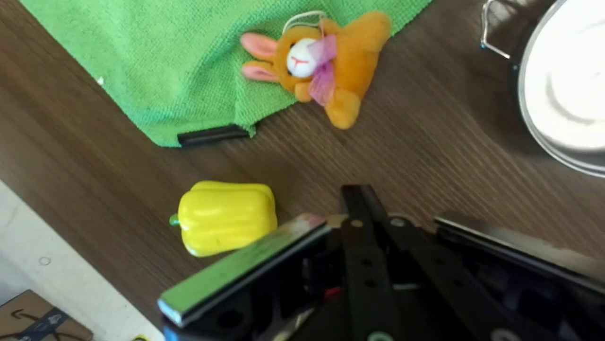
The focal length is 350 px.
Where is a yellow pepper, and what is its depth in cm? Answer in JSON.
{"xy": [228, 218], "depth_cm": 21.0}
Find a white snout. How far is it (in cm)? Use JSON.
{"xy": [298, 53], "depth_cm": 18.1}
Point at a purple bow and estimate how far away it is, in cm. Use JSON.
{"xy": [324, 78], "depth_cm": 18.0}
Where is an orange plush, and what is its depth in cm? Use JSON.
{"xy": [350, 65], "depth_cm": 17.9}
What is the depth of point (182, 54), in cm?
23.2
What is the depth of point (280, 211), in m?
0.247
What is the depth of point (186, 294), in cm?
9.1
